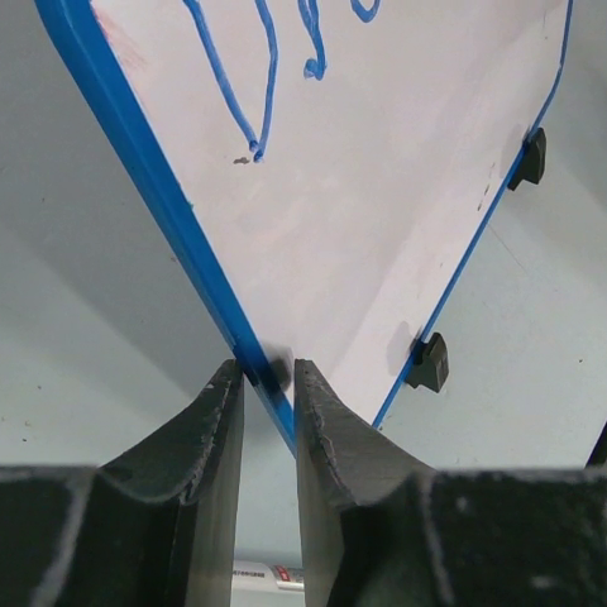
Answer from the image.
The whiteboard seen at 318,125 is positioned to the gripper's right.
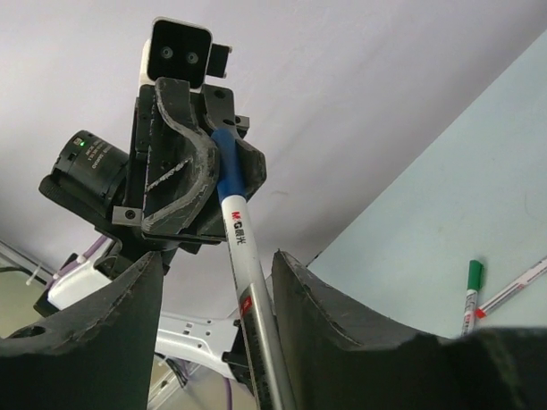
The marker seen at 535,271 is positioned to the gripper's right.
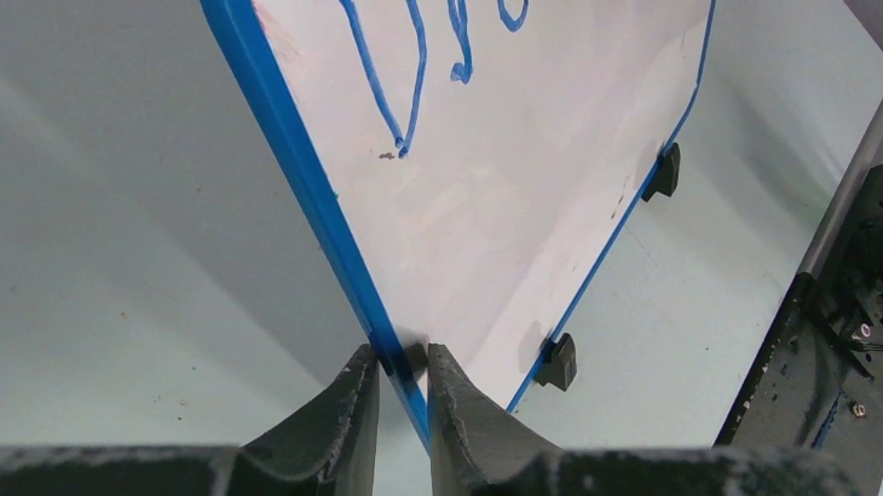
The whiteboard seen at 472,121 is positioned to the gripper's right.
